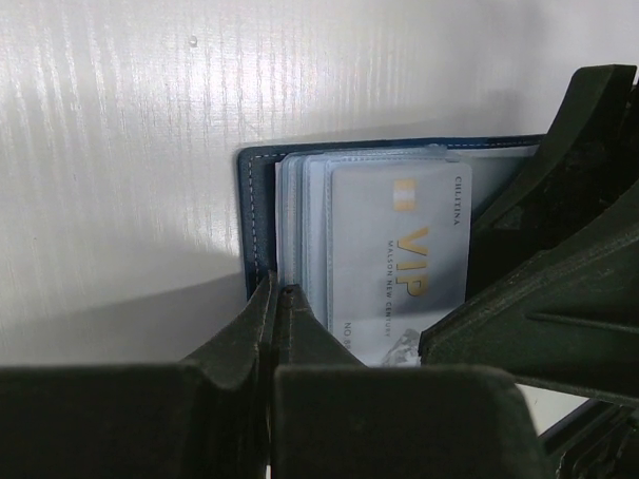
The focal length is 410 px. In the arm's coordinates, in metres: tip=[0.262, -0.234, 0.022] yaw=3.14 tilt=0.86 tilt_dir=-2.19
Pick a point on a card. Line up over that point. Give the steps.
Card: pixel (397, 257)
Going straight down, the gripper lands at: (275, 287)
Error right in the image ≈ 0.034 m
Error up in the image ≈ 0.012 m
Image right, in the arm's axes = (cos(yaw), sin(yaw)) = (cos(3.14), sin(3.14)) = (-1.000, 0.002)
Image up, in the arm's axes = (-sin(yaw), cos(yaw)) = (-0.002, -1.000)
Move = error right * image right + error up * image up = 0.034 * (-1.000, 0.002) + 0.012 * (-0.002, -1.000) = (-0.034, -0.012) m
Goal = tip + move = (0.262, -0.234) + (-0.034, -0.012) = (0.228, -0.246) m
Distance to move = sqrt((-0.034)^2 + (-0.012)^2) = 0.036 m
Lined up before moving (within 0.02 m)? 0.036 >= 0.02, so no
